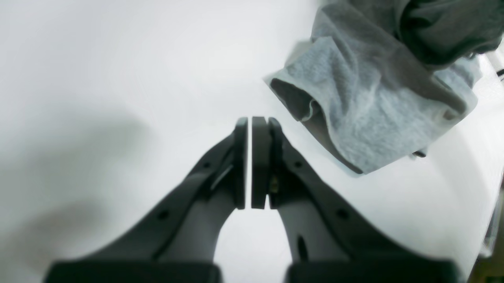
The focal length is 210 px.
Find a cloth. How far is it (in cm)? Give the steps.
Location: (380, 104)
Opposite edges: (313, 27), (439, 137)
Span in pixels = √((439 − 313)² + (137 − 27)²) = 167 px
True span ≈ 24.9 cm
Depth = focal length × true span / span in pixels = 210 × 24.9 / 167 = 31.3 cm
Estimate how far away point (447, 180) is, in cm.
30.8
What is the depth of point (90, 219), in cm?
16.4
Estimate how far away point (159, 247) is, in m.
0.054
